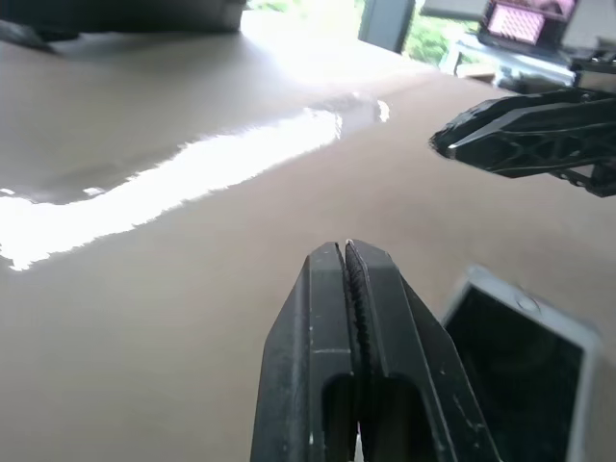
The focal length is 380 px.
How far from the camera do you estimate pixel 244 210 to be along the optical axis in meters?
0.212

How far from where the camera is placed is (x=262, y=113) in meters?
0.337

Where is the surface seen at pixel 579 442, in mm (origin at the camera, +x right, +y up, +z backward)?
(96, -74, -132)

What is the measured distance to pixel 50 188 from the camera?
0.193 m

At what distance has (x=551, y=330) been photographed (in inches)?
6.95

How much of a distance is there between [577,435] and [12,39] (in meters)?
0.454

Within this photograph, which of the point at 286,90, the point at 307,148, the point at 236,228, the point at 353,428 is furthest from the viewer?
the point at 286,90

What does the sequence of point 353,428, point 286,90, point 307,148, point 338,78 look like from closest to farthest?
point 353,428, point 307,148, point 286,90, point 338,78

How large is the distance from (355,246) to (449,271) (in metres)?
0.134

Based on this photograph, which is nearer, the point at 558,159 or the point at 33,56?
the point at 558,159

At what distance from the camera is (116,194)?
0.657ft

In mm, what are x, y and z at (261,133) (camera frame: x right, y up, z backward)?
(-38, 79, -301)

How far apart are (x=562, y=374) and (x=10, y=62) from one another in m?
0.447

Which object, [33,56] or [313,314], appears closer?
[313,314]

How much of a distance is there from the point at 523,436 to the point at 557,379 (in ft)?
0.121

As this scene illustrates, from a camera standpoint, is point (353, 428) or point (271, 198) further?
point (271, 198)

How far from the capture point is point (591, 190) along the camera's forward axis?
0.174 m

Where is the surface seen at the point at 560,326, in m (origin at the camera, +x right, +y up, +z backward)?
(0.121, -0.045, -0.179)

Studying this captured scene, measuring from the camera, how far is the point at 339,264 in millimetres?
83

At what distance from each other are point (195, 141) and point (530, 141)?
0.676ft

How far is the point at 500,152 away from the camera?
0.159m

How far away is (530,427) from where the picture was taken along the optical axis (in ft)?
0.441
